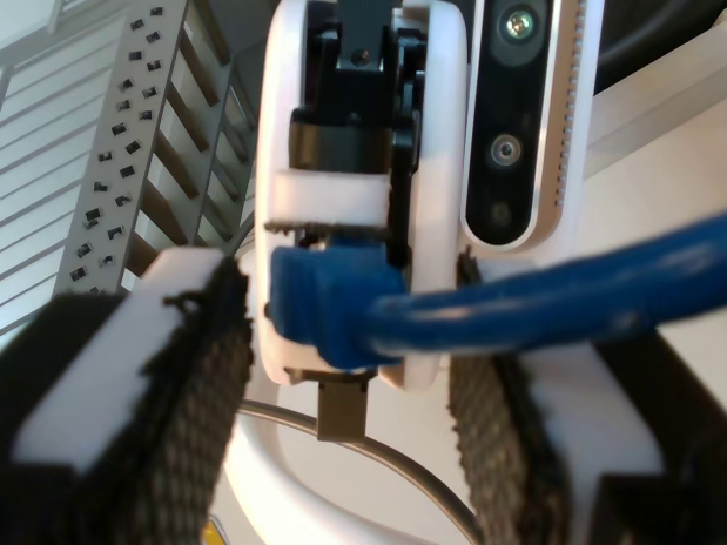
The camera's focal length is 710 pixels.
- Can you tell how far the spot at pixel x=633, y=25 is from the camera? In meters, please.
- 1.315 m
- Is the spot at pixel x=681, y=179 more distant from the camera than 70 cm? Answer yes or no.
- Yes
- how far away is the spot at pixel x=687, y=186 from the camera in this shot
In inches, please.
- 58.8 in
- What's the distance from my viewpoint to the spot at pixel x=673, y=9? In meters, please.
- 1.354 m
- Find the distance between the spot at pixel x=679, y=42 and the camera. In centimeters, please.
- 154.1 cm
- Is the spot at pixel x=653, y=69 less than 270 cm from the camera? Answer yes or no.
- Yes
